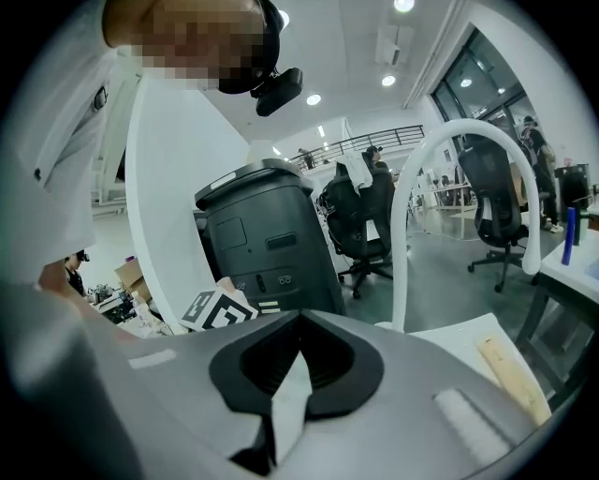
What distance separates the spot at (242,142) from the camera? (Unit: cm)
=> 267.7 centimetres.
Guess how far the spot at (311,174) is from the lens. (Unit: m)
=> 5.508 metres.
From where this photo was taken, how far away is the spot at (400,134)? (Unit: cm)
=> 422.9 centimetres.
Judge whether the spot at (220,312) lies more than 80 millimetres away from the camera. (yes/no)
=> Yes.
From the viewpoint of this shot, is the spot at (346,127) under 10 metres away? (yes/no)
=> Yes.
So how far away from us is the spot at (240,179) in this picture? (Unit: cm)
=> 48.9 centimetres.
